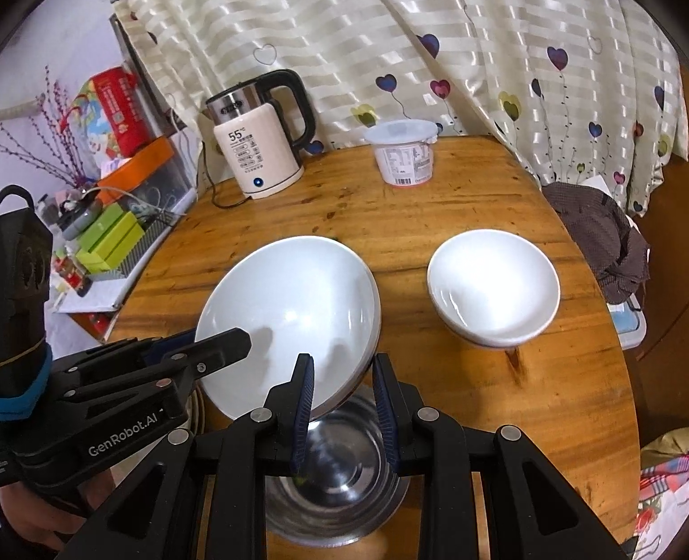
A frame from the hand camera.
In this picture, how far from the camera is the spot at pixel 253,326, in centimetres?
roughly 17.4 cm
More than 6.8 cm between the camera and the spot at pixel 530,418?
yes
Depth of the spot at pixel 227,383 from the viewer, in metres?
roughly 0.142 m
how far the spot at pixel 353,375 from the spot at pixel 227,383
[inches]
roughly 3.1 in
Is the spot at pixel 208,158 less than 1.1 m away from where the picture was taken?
yes
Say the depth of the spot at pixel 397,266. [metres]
roughly 0.310 m
